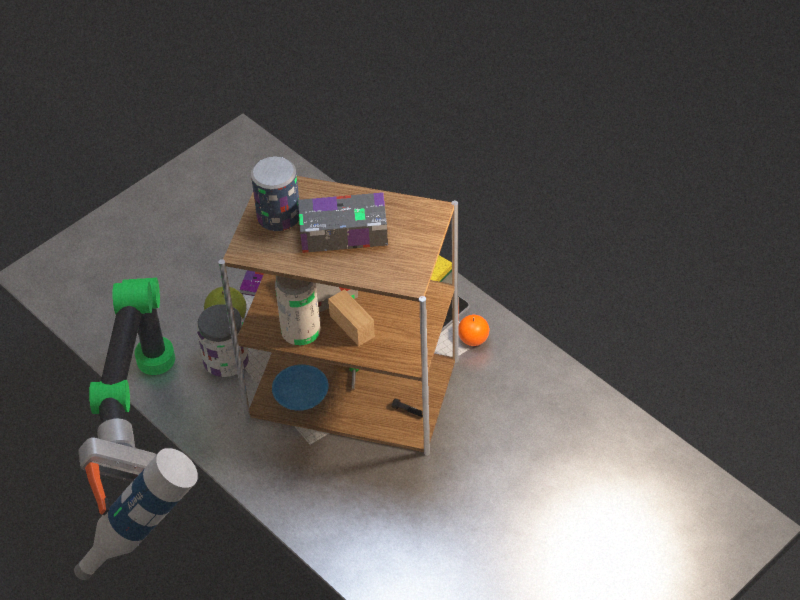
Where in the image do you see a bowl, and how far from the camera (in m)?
(300, 387), 3.073 m

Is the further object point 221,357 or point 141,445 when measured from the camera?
point 141,445

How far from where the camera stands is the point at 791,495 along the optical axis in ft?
12.017

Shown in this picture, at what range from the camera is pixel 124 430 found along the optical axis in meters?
2.775

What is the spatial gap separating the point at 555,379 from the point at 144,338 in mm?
769

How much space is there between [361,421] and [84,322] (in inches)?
23.67

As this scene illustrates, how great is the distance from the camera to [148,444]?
3803 mm

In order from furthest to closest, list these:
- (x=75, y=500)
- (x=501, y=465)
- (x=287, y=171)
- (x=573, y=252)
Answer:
(x=573, y=252)
(x=75, y=500)
(x=501, y=465)
(x=287, y=171)

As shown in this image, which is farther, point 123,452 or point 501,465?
point 501,465

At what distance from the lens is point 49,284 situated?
3.275 m

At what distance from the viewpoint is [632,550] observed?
111.87 inches

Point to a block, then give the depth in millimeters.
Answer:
[351, 317], 2848 millimeters

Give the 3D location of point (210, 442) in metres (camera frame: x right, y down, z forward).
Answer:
(-0.346, 0.260, 3.015)

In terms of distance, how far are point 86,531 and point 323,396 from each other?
0.900 m

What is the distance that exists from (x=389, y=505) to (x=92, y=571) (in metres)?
0.530

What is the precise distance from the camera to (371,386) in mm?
3074

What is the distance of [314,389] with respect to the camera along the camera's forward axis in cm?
306.9

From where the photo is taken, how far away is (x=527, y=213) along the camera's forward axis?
423.9 centimetres

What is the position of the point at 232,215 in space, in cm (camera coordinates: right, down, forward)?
(-34.3, -17.3, 338.2)
